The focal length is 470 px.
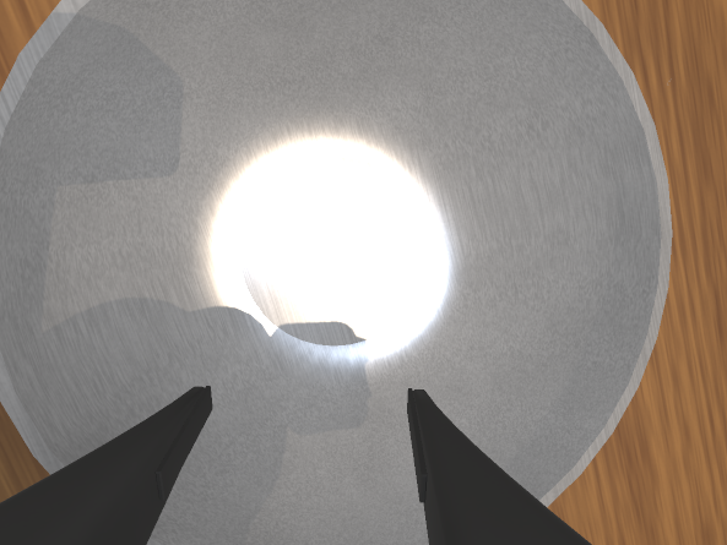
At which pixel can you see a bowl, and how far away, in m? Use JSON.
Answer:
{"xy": [319, 236], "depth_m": 0.142}

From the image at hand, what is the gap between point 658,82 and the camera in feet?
0.527

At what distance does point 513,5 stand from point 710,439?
0.598 feet

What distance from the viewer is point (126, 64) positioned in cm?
10.0

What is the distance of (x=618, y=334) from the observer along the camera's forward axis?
0.121 meters

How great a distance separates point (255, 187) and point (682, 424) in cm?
18.2

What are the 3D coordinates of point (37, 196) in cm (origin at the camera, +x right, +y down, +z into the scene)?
(-6.6, -1.5, 9.6)

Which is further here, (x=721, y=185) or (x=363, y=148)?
(x=721, y=185)

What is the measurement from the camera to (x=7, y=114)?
0.082 metres

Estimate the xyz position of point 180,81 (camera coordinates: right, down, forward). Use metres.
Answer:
(-0.043, -0.045, 0.113)

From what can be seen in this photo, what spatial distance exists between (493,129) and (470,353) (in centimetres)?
6.7

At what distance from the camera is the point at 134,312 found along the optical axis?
122 mm

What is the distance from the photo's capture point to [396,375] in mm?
150

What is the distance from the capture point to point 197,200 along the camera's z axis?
0.131 meters

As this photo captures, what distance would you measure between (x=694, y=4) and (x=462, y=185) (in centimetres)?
10.4

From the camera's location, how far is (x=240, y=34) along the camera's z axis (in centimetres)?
11.2
